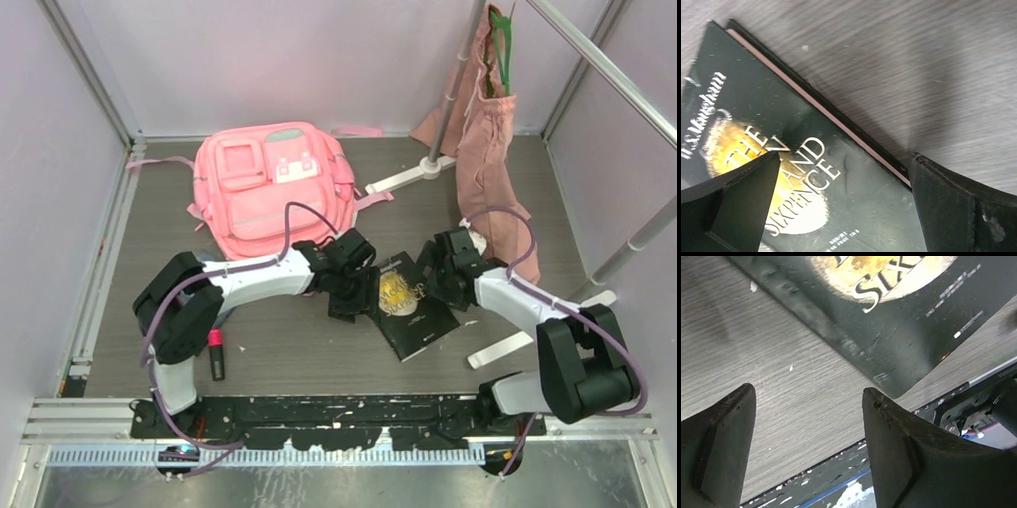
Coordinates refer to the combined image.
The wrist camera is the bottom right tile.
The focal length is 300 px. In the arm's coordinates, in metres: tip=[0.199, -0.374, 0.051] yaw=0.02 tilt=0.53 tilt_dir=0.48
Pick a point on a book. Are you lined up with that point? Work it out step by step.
Book: pixel (906, 273)
Where the gripper would land: (781, 355)
Error right in the picture ≈ 0.066 m
Error up in the picture ≈ 0.046 m
Picture right, in the arm's axes = (cos(yaw), sin(yaw)) = (cos(0.02), sin(0.02)) = (1.000, 0.020)
Picture up, in the arm's axes = (-sin(yaw), cos(yaw)) = (-0.020, 1.000)
Move = error right × picture right + error up × picture up = 0.066 × (1.000, 0.020) + 0.046 × (-0.020, 1.000) = (0.065, 0.047) m
Goal = tip + move = (0.199, -0.374) + (0.065, 0.047) = (0.264, -0.327) m
Distance to move = √(0.065² + 0.047²) = 0.080 m
Lined up (within 0.02 m)? 0.080 ≥ 0.02, so no
